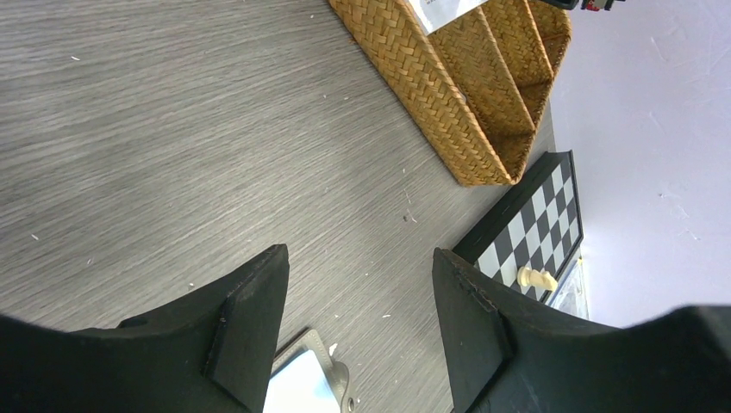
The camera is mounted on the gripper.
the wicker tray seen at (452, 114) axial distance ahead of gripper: 18.6 cm
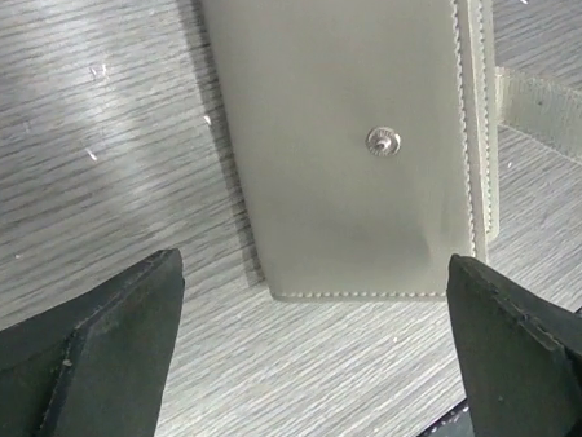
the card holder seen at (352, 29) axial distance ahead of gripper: 4.4 cm
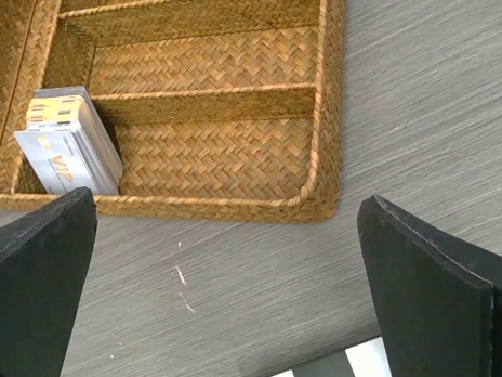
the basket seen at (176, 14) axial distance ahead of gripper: 26.7 cm
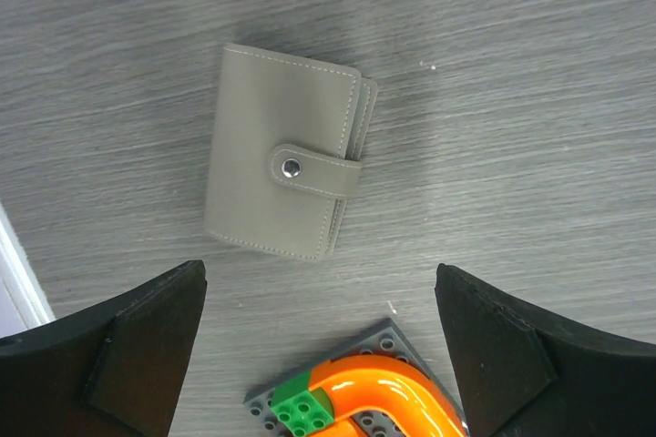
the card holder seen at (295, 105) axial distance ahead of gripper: 8.4 cm
